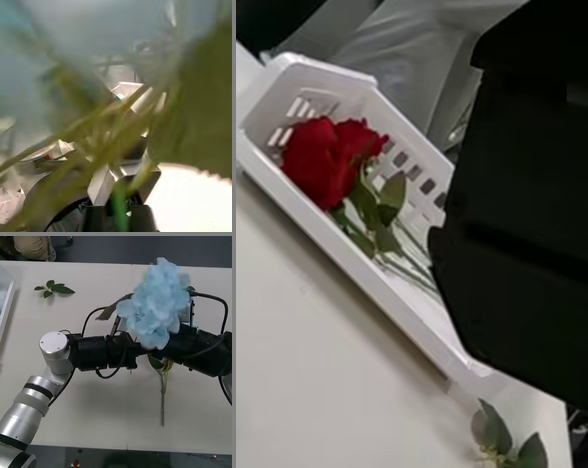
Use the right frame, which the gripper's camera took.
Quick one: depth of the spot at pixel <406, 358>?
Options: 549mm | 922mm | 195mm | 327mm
549mm
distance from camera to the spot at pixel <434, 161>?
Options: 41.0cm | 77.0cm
77.0cm
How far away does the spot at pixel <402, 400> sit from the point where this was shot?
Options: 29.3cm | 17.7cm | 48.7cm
48.7cm
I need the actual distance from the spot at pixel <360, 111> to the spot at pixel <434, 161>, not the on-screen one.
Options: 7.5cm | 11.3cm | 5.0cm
11.3cm
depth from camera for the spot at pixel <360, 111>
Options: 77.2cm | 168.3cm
77.2cm
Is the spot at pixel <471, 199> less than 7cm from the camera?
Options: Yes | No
No
